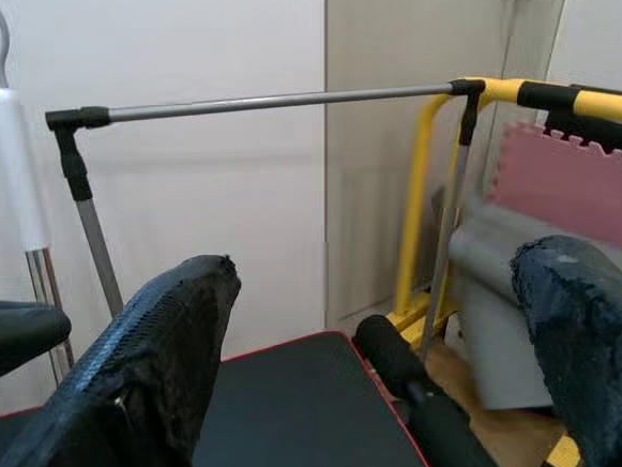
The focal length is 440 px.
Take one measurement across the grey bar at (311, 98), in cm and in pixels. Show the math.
True span ~ 52.1 cm
Opposite edges: (109, 115), (451, 88)
Span in the image = sqrt((451 - 109)**2 + (115 - 88)**2) = 343 px
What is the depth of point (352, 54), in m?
0.849
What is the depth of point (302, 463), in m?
0.435
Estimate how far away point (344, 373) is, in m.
0.553
